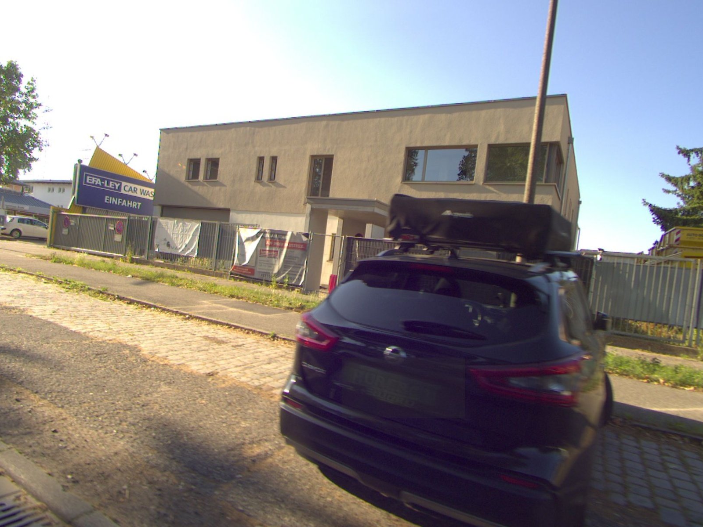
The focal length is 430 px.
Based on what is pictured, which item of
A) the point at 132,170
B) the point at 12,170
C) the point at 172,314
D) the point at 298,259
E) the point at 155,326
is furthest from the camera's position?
the point at 12,170

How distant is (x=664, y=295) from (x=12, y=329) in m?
12.6

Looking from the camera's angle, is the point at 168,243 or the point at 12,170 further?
the point at 12,170

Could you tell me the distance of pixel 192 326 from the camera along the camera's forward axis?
7.60m

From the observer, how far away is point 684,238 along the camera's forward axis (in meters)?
18.2

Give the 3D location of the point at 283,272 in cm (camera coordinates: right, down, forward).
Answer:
(-239, 29, 1496)

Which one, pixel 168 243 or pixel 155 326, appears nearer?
pixel 155 326

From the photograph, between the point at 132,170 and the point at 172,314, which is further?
the point at 132,170

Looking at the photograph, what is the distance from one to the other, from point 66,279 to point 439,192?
43.4ft

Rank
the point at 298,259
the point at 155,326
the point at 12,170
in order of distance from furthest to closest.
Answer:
the point at 12,170
the point at 298,259
the point at 155,326

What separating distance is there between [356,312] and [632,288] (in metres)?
10.1

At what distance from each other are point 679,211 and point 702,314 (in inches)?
773

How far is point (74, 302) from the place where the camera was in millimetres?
8589

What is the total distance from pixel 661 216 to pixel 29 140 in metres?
46.4

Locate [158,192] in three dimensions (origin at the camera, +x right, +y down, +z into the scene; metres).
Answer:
(-11.77, -4.19, 26.09)

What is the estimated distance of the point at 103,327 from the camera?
6700mm

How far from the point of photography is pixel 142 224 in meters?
19.0

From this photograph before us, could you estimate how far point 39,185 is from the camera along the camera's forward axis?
217 ft

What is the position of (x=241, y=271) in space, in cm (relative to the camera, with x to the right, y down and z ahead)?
(-406, 28, 1579)

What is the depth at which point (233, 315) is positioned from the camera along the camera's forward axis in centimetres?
875

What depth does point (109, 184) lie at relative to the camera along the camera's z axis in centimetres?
2623

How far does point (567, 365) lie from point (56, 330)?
6.90 m

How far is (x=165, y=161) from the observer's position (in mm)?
25918
